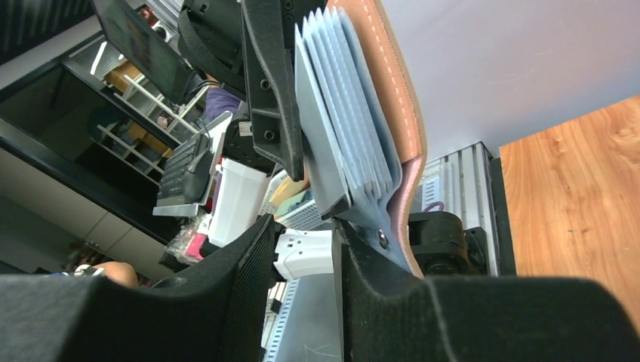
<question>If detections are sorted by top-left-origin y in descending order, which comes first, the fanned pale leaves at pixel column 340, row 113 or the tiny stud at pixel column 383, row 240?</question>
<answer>the tiny stud</answer>
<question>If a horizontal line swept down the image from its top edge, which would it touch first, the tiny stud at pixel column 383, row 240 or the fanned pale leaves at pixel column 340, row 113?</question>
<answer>the fanned pale leaves</answer>
